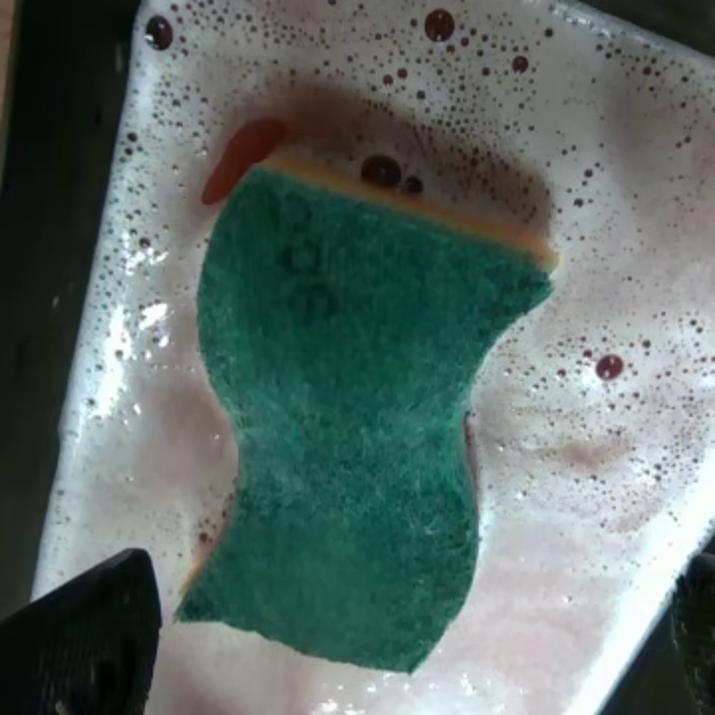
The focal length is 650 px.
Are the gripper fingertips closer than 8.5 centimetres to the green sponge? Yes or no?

Yes.

